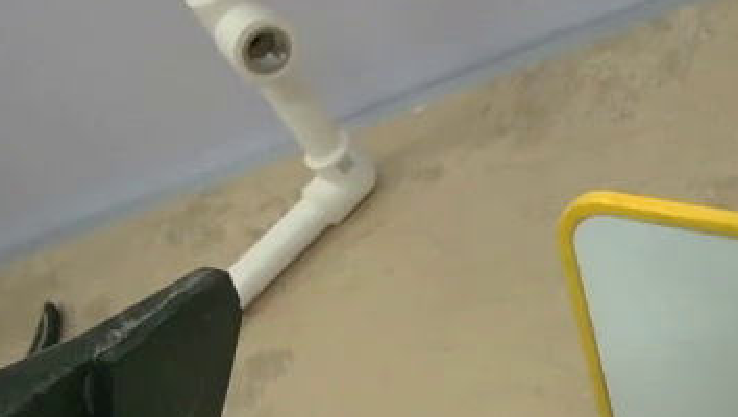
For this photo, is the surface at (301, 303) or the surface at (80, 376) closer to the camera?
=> surface at (80, 376)
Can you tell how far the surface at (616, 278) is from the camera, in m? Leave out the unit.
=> 0.262
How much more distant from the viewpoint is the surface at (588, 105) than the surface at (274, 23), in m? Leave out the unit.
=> 0.078
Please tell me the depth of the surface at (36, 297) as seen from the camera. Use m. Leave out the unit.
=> 0.757
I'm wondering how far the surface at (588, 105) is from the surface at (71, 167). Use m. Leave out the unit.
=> 0.433
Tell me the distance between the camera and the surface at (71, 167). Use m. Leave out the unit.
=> 0.782
